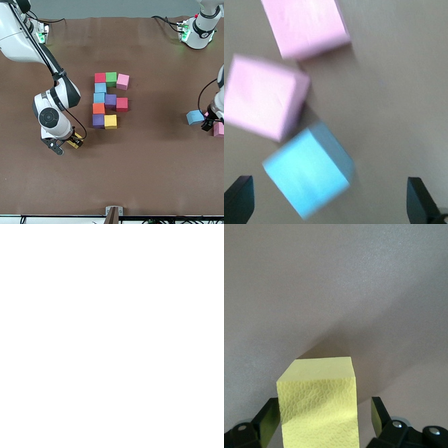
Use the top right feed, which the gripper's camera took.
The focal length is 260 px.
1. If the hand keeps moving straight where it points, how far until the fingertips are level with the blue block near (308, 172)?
79 millimeters
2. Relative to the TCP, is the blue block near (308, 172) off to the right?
No
